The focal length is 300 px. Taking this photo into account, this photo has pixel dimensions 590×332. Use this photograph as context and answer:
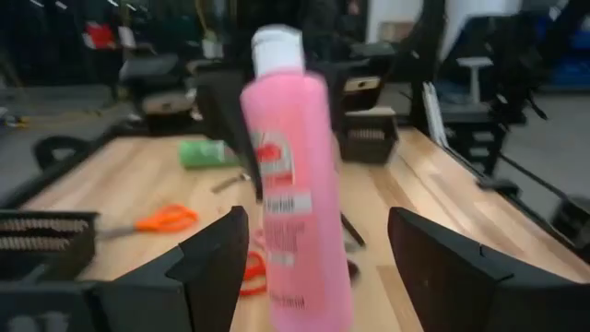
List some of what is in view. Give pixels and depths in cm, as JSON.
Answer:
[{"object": "white cap", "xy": [276, 48], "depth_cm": 15.6}]

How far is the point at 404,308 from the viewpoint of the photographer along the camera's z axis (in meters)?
0.28

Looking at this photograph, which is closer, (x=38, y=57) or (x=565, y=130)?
(x=565, y=130)

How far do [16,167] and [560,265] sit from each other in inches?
125.01

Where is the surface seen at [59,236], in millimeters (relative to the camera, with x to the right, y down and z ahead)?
(-271, 77, 337)

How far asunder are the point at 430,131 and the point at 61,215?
67.7 cm

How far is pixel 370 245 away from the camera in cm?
35.4

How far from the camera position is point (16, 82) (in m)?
3.61

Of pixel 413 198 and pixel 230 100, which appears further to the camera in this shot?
pixel 413 198

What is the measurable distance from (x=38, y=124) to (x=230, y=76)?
4.07 m

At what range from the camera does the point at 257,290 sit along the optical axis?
295mm

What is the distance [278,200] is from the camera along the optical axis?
0.15 metres

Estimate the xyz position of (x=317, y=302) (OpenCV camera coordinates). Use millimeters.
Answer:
(10, 65, 145)

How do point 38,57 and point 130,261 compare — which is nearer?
point 130,261

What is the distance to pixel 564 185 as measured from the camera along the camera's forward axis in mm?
1965

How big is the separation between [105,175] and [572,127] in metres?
3.92

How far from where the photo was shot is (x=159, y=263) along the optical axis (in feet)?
0.21

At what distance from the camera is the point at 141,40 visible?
10.845 ft
